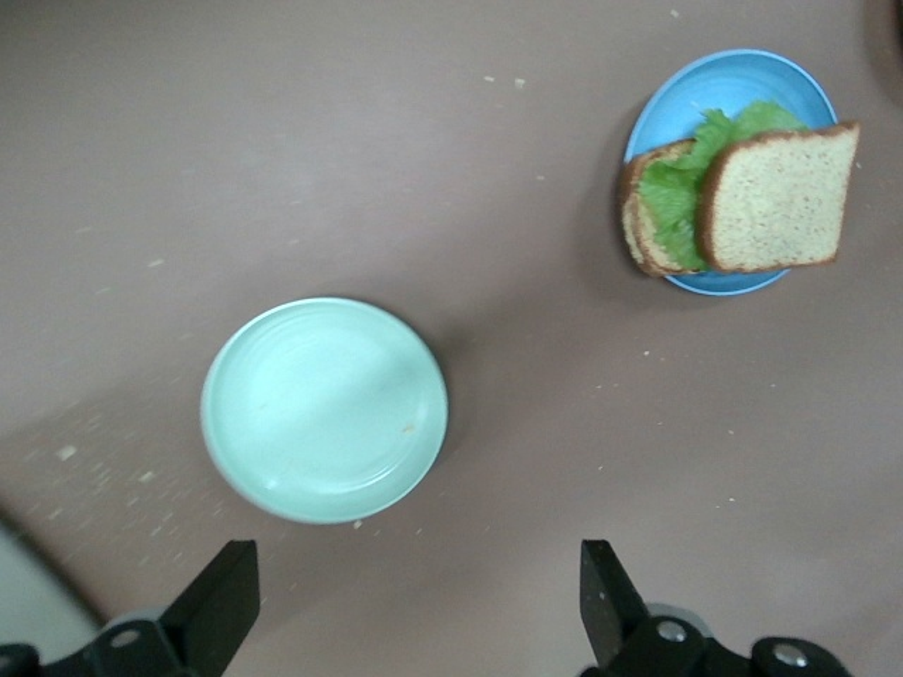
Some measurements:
### vertical distance from gripper axis to the lettuce leaf at (692, 185) (end-effector frame)? A rough figure will do. Reply in plain English.
Looking through the wrist camera, the vertical separation between the gripper's forward line and the lettuce leaf at (692, 185) is 16 centimetres up.

### To point the jaws dead-on at the top slice at (775, 199), how much should they move horizontally and vertically in the gripper's frame? A rough figure will do. Reply in plain English.
Centering the claw on the top slice at (775, 199) means moving it 26 centimetres right and 15 centimetres up.

### Which direction, left or right, aligns the end effector with the lettuce leaf at (692, 185)? Reply in plain English.
To center on the lettuce leaf at (692, 185), the arm must translate right.

### How much farther forward along the tool axis is the lettuce leaf at (692, 185) than the fingertips? A rough figure will do. Reply in plain English.
Depth-wise, along the approach, the lettuce leaf at (692, 185) lies in front of the fingers by 27 centimetres.

